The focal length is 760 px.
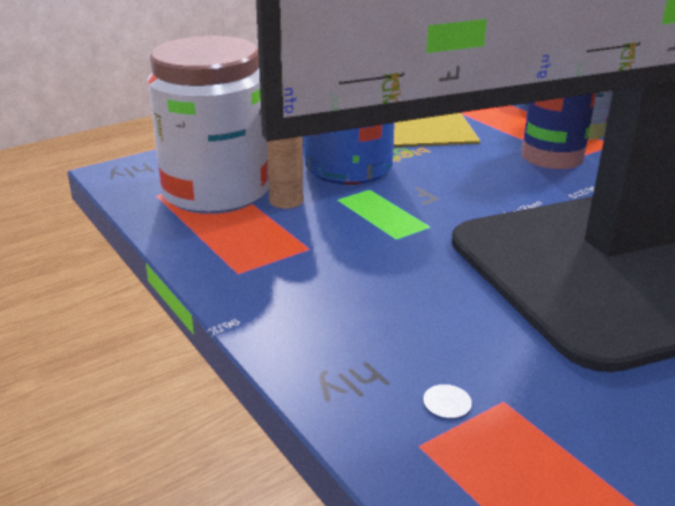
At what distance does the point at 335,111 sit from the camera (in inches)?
14.68

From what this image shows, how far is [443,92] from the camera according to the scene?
0.39 metres

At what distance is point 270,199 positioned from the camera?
1.939 feet

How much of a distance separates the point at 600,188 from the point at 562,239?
45 mm

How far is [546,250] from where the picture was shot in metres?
0.52

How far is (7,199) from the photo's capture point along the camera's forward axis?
2.25 meters

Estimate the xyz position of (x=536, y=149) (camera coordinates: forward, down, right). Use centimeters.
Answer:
(65.2, -8.8, 16.9)

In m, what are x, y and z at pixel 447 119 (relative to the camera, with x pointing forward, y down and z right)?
(0.741, -0.130, 0.107)

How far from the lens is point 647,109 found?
18.09 inches

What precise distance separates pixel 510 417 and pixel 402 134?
1.215 ft

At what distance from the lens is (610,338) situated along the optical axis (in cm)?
43.6

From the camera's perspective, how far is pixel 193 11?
277.3 cm

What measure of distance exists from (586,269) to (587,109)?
190mm

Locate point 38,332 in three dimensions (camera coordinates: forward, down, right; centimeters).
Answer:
(169.3, 18.0, -67.6)

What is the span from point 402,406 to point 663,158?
0.23 meters

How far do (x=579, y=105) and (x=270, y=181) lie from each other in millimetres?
260

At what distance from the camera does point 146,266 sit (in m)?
0.52
